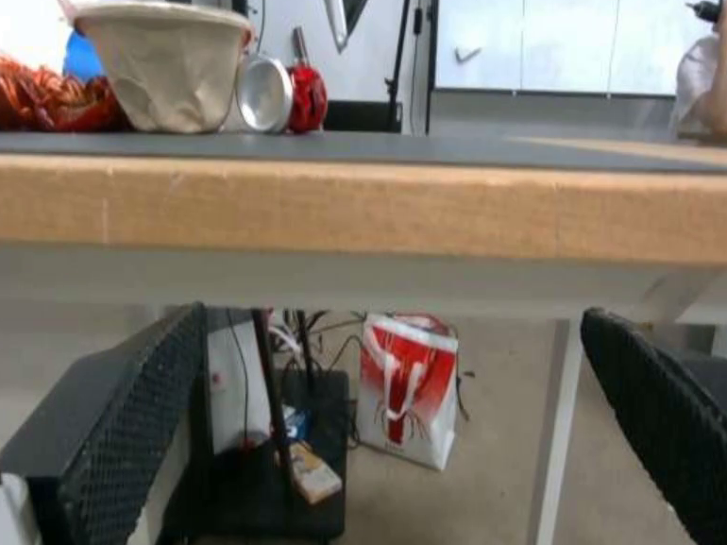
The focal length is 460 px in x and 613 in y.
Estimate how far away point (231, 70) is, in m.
0.377
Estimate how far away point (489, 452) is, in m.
1.457
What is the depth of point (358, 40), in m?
2.604
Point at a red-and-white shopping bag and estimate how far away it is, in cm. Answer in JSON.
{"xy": [408, 358], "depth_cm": 133.3}
